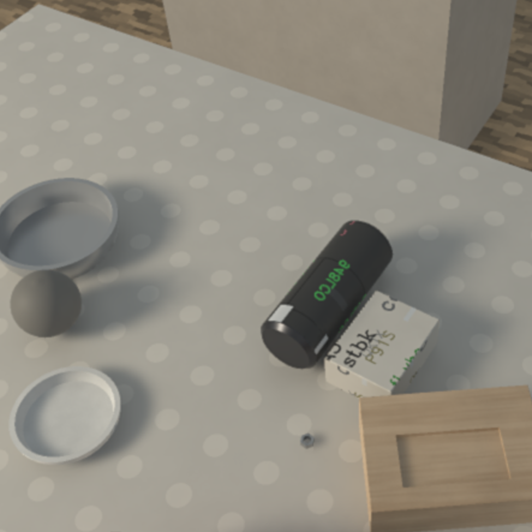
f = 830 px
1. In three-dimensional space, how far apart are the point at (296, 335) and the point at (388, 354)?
roughly 0.07 metres
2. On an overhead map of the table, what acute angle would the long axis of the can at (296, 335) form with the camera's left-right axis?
roughly 56°
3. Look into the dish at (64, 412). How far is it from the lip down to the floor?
roughly 0.01 metres
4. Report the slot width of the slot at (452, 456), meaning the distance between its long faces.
roughly 0.04 metres
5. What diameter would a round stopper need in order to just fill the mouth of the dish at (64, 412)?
roughly 0.08 metres
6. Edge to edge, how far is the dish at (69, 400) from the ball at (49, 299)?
roughly 0.03 metres
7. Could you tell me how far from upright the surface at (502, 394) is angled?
roughly 90°
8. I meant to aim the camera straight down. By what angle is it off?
roughly 41°
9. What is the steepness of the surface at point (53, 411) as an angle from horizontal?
roughly 0°
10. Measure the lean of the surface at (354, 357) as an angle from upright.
roughly 90°
